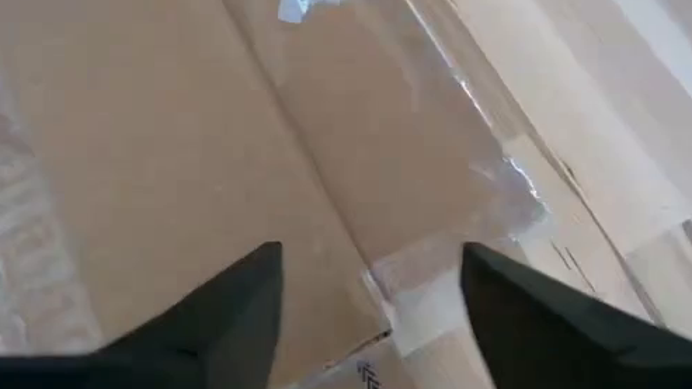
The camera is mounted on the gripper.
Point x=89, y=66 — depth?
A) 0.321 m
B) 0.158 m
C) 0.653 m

B

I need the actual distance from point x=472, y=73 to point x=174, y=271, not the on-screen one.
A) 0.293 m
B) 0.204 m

B

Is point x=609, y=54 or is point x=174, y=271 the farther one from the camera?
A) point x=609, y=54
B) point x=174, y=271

A

